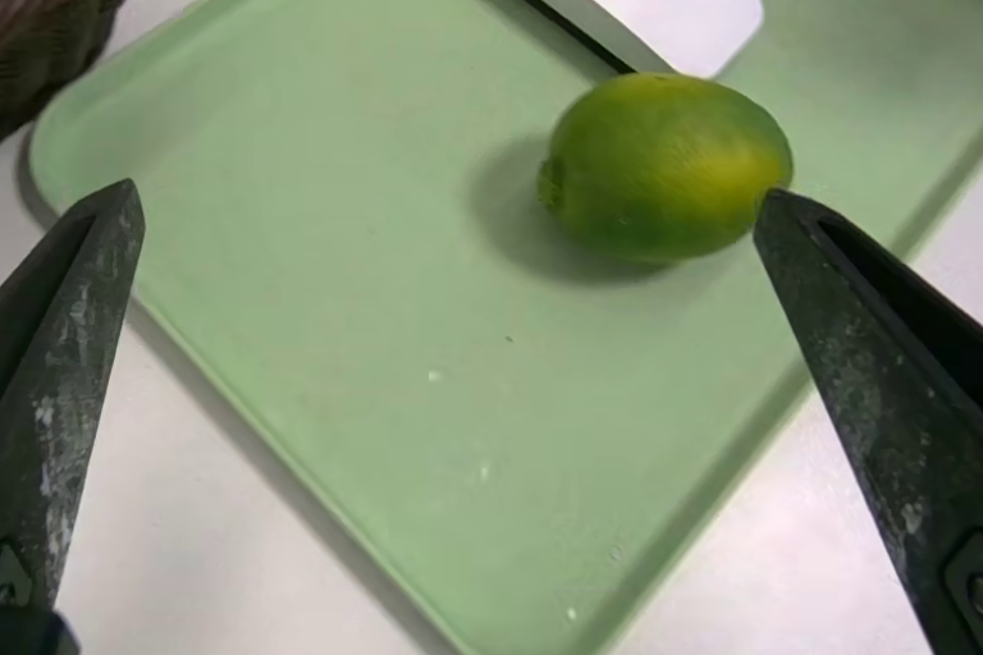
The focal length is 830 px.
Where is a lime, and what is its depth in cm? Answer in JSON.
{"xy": [670, 154], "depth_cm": 25.9}
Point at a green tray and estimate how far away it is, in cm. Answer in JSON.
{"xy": [521, 401], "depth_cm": 28.6}
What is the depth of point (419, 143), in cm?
32.4
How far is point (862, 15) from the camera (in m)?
0.371
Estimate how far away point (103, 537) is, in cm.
26.0
